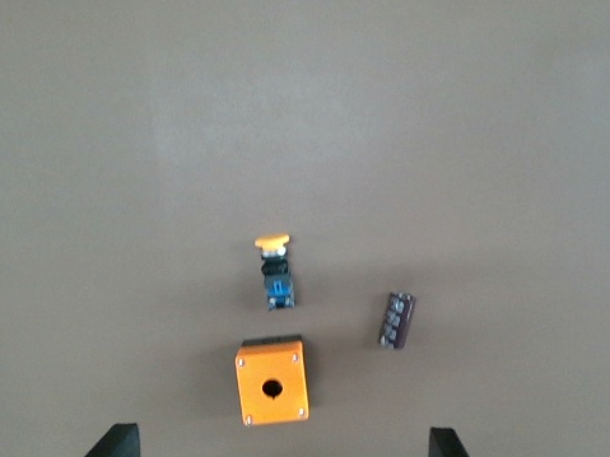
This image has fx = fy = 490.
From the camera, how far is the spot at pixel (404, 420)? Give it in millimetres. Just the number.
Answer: 589
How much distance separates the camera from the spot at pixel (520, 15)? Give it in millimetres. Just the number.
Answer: 548
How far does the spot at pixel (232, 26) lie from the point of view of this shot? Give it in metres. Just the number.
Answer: 0.550
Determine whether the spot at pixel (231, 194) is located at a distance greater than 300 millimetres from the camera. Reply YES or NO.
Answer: YES
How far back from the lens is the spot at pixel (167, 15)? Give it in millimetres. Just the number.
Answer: 549
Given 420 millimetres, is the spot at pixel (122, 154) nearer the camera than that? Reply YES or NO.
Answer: NO
